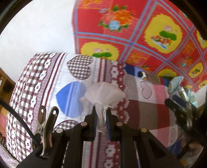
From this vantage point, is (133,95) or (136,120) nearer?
(136,120)

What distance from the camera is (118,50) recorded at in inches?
7.76

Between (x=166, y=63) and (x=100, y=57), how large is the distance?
8.96 inches

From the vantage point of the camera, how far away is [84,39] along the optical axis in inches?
6.79

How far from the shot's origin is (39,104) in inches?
5.75

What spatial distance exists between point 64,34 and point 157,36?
23.6cm

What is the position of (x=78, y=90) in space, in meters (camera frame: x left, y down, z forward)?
(0.050, 0.004, 0.178)

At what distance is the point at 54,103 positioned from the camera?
0.511 feet

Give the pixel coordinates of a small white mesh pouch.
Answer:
[103, 94]

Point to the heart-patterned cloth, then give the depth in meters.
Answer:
(72, 69), 0.196 meters

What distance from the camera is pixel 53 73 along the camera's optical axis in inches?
7.25

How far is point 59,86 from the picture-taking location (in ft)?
0.569

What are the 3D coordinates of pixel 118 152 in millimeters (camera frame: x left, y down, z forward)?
(-41, 140, 129)

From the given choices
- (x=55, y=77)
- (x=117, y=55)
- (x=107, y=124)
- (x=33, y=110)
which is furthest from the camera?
(x=117, y=55)

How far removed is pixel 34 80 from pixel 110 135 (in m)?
0.229

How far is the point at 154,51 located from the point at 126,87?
138 mm

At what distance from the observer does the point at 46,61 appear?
7.63 inches

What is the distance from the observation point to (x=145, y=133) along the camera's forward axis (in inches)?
2.37

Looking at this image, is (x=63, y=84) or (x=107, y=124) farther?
(x=63, y=84)
